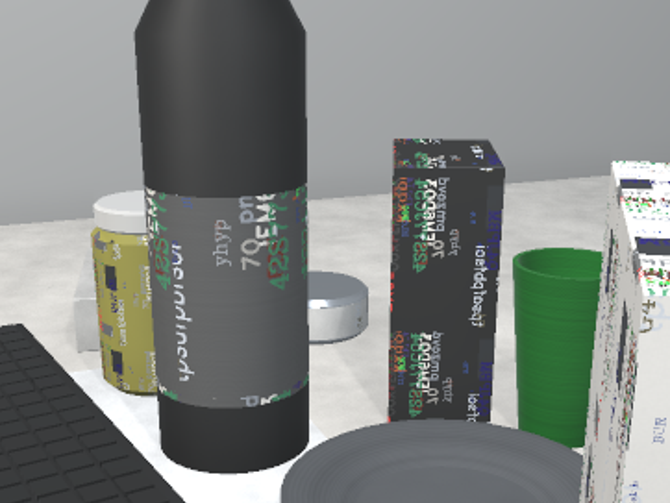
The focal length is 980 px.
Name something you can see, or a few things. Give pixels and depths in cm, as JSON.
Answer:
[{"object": "cup", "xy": [556, 339], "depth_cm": 54.3}, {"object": "bottle", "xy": [226, 193], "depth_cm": 49.0}]

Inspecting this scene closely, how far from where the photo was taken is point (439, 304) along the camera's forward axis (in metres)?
0.575

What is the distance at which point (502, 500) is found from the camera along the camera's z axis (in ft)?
1.629

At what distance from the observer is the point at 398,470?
1.729ft

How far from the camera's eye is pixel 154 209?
0.510m

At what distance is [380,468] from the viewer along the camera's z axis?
525mm

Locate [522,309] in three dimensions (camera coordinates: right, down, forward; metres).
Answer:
(0.107, 0.033, 0.554)

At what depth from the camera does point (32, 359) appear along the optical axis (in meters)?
0.651

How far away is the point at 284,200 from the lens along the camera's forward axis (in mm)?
506

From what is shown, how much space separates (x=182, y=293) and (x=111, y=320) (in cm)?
12.9

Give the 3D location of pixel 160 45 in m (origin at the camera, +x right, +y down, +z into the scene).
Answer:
(-0.084, -0.099, 0.479)

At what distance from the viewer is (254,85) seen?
0.481 meters
